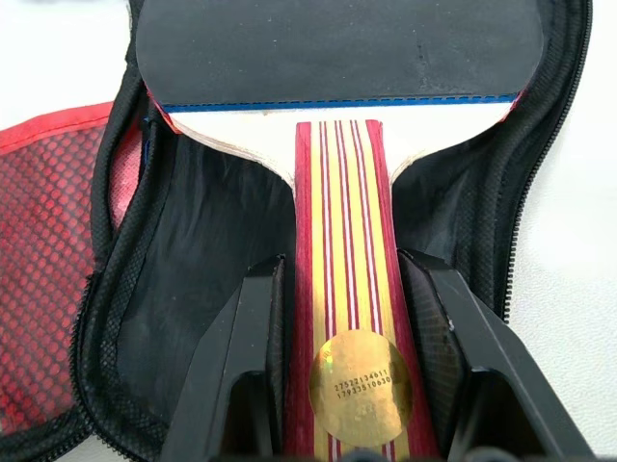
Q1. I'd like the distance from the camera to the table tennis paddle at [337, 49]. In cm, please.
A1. Roughly 12.2cm

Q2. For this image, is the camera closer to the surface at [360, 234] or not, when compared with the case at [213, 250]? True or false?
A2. True

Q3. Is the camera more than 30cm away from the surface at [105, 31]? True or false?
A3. False

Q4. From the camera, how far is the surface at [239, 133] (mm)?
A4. Roughly 113mm

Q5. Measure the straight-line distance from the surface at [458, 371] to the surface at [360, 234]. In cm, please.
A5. Roughly 3.8cm

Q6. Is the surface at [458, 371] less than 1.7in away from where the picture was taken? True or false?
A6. False

